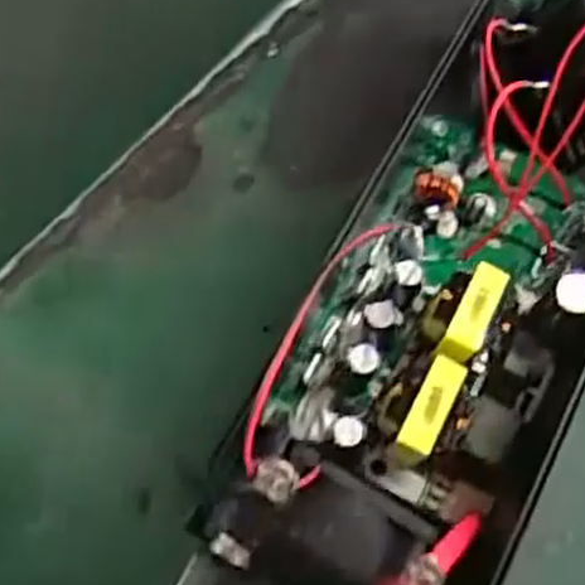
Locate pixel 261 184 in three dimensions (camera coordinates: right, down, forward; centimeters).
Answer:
(-1.3, -4.5, 38.8)

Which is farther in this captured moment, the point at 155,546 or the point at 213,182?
the point at 213,182

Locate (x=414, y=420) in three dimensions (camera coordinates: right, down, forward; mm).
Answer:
(41, 43, 309)

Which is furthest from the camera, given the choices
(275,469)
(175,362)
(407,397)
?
(175,362)

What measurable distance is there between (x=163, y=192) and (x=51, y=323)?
0.07 meters

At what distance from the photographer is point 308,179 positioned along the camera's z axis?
39.1 cm

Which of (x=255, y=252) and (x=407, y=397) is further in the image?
(x=255, y=252)

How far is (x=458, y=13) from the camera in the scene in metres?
0.42

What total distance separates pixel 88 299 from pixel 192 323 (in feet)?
0.13

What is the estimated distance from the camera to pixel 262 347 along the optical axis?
0.37 meters

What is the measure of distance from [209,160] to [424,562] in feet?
0.68

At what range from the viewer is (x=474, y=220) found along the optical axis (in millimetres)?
369

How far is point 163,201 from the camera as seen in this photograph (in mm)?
379

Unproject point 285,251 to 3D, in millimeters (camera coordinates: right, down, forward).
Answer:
(-3, -17, 378)

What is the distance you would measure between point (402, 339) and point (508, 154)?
0.09 meters

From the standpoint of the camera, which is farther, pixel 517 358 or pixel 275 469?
pixel 517 358

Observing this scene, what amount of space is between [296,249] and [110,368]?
88 mm

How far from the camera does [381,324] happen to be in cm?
33.1

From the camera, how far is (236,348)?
36.4 centimetres

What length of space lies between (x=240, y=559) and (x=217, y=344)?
0.13 metres

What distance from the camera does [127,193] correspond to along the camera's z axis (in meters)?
0.38

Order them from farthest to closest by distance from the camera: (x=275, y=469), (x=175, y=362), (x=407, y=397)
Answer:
(x=175, y=362) > (x=407, y=397) > (x=275, y=469)

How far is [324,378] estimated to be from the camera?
1.136 ft
